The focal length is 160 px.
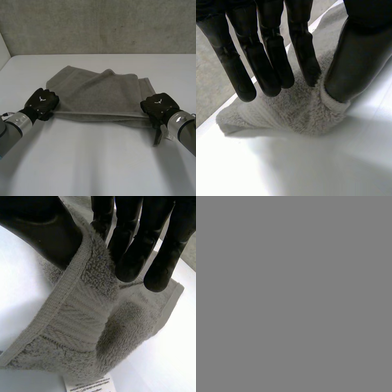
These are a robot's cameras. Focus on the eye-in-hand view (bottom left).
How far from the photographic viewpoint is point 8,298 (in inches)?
9.55

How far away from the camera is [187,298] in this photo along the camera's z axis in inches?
16.39

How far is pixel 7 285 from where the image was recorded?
252mm

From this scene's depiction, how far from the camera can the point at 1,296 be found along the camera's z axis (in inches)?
9.48

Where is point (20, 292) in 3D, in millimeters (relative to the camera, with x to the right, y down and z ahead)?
(-119, -2, 254)

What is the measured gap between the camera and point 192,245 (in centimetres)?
56.7

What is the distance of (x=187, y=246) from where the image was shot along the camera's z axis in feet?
1.90

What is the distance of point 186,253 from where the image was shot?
587mm

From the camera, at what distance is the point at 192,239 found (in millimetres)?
562

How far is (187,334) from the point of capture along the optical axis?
1.063 feet
